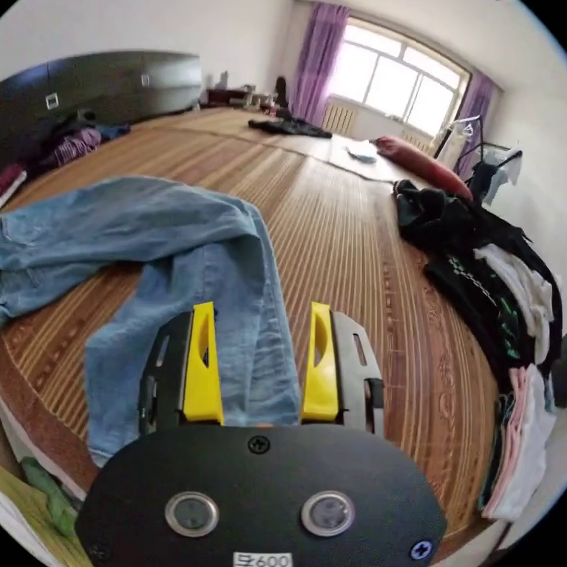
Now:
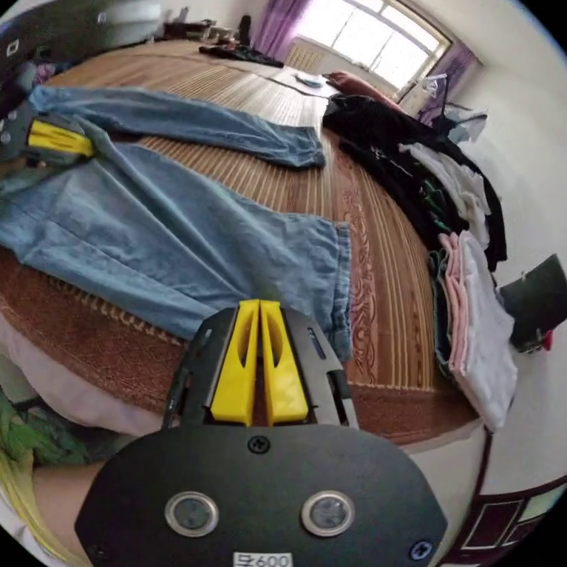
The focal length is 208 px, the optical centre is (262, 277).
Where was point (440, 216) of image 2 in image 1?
[513, 342]
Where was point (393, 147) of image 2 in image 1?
[469, 255]
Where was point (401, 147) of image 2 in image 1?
[477, 253]
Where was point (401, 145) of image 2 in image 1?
[477, 250]
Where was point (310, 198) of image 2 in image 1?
[409, 380]
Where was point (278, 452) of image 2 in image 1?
on the gripper
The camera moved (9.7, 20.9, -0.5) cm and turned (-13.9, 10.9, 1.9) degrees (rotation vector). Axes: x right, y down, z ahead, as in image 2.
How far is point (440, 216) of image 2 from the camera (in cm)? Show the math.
Match in image 1: (513, 342)
Lens distortion: too large to triangulate
Depth ≈ 38.8 cm
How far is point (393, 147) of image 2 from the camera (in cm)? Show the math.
Match in image 1: (469, 255)
Lens distortion: too large to triangulate
Depth ≈ 49.7 cm
